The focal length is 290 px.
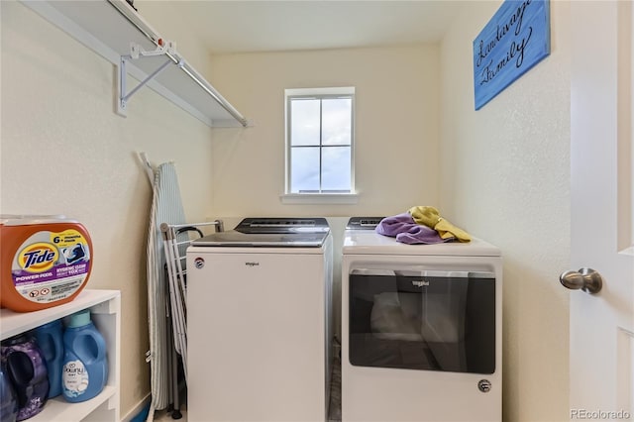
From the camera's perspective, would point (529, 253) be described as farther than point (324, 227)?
No

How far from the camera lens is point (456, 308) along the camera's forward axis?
1.21m

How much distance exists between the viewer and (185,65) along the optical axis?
1335mm

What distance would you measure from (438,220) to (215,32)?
6.47 feet

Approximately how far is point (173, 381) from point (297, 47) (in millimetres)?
2369

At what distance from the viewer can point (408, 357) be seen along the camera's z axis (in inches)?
49.1

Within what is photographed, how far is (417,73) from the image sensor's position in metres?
2.23

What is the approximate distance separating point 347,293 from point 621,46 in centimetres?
111

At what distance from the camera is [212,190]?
2373mm

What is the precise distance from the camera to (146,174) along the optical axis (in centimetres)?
152

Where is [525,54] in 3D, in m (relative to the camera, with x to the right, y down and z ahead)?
(0.79, -0.59, 1.09)

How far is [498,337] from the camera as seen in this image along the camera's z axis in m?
1.18

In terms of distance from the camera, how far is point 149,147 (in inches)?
60.9

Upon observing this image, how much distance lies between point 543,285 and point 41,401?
5.17 feet

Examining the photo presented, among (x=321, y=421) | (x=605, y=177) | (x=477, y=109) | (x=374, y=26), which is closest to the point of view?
(x=605, y=177)

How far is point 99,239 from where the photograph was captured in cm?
122

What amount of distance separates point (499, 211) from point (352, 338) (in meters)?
0.88

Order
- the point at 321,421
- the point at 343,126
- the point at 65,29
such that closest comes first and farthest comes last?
the point at 65,29, the point at 321,421, the point at 343,126

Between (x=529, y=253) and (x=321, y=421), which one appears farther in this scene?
(x=321, y=421)

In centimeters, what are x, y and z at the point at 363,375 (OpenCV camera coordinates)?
(20, 73, 127)

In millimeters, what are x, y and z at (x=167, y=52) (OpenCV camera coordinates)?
(-607, -644, 1177)

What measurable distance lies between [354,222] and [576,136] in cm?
151

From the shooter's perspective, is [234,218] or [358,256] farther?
[234,218]
